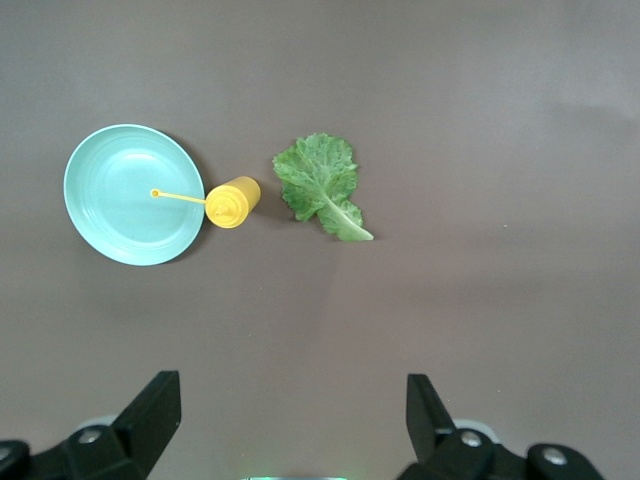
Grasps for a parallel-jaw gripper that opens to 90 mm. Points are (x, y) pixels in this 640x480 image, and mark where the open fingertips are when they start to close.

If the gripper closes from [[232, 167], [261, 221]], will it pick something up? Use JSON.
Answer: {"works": false, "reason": "slips"}

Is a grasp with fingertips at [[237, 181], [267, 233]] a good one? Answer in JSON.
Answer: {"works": false, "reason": "slips"}

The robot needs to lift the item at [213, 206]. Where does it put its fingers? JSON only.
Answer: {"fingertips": [[213, 178], [245, 230]]}

